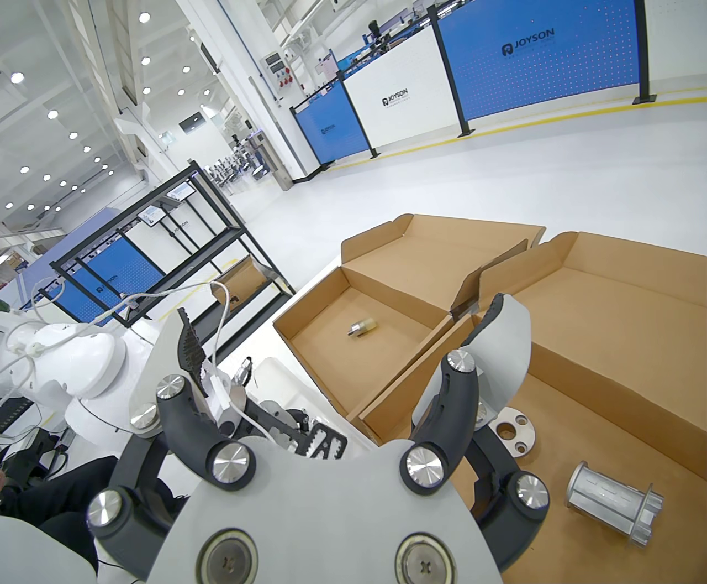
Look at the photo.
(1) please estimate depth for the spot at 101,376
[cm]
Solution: Approximately 19.4cm
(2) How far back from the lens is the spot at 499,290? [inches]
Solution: Approximately 15.5in
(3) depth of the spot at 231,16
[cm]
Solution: Approximately 287.3cm
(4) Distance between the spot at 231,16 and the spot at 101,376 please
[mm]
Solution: Approximately 4106mm
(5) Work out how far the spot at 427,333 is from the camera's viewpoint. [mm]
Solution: Approximately 457mm
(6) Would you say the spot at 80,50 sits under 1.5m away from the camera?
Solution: No
